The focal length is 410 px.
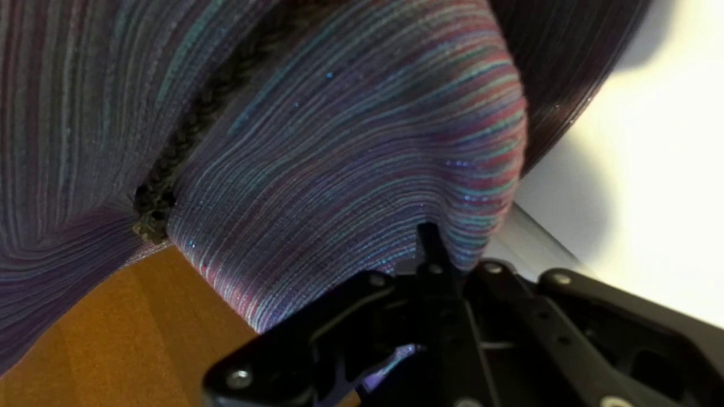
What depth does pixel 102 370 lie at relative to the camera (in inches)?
18.32

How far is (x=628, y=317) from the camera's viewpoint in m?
0.10

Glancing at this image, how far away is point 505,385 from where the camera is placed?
85mm

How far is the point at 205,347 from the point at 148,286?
0.389 ft

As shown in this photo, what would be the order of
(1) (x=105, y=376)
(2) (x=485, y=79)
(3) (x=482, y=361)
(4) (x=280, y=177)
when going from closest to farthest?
(3) (x=482, y=361) → (2) (x=485, y=79) → (4) (x=280, y=177) → (1) (x=105, y=376)

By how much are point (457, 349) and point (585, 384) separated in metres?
0.02

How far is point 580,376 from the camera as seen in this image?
0.08m

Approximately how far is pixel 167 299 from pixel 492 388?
21.55 inches

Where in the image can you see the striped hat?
(350, 147)

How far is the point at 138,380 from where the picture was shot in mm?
465

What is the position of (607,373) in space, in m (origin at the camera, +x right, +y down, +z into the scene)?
(0.044, 0.031, 0.076)

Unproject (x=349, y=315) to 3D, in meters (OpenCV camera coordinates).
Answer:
(-0.004, 0.028, 0.105)

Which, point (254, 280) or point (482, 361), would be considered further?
point (254, 280)

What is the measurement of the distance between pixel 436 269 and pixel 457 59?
0.06 m

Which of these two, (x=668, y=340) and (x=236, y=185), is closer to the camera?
(x=668, y=340)

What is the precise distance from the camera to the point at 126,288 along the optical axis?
535 millimetres

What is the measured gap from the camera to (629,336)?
103 millimetres

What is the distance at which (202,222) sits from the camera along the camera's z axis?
0.630 ft
